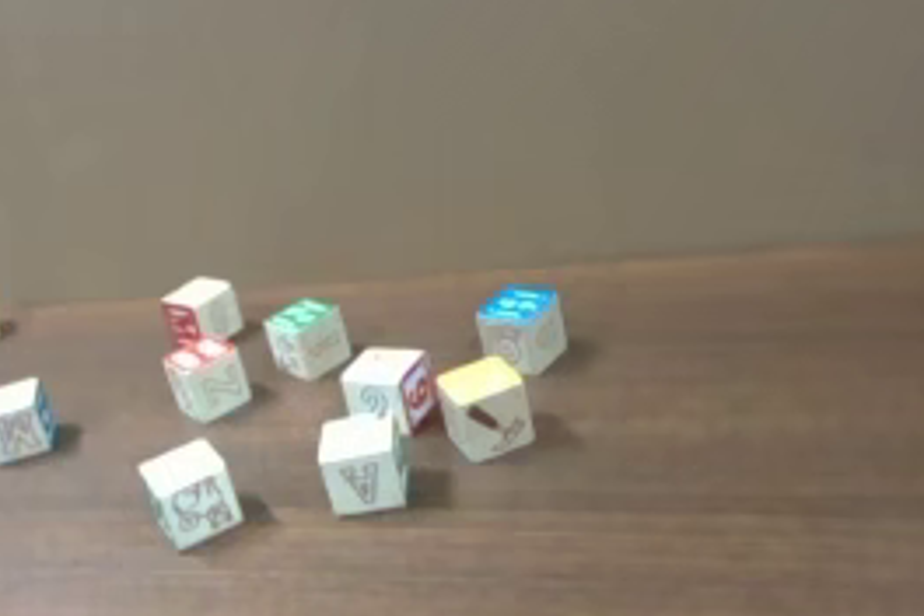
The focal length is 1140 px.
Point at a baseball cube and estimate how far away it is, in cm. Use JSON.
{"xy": [187, 481], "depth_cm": 45.7}
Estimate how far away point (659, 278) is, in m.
0.59
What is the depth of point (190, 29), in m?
0.65
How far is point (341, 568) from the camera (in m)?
0.43
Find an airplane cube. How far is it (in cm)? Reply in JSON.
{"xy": [358, 439], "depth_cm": 45.6}
